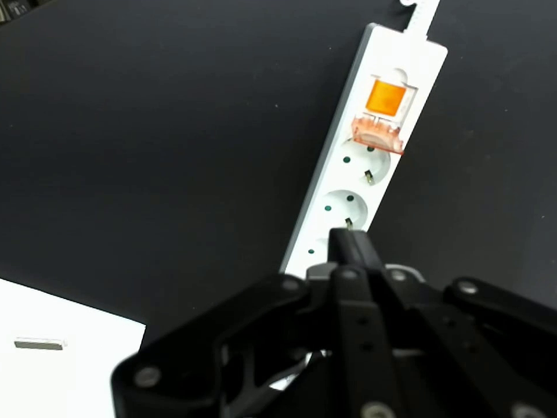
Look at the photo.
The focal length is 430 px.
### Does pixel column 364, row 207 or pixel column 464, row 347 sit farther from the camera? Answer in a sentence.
Pixel column 364, row 207 is the farther one.

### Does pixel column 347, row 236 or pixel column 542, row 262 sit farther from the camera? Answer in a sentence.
Pixel column 542, row 262 is the farther one.

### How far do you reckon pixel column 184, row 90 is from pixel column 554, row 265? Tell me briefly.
34.5 cm or so.

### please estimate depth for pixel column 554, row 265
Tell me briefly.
Close to 37.3 cm.

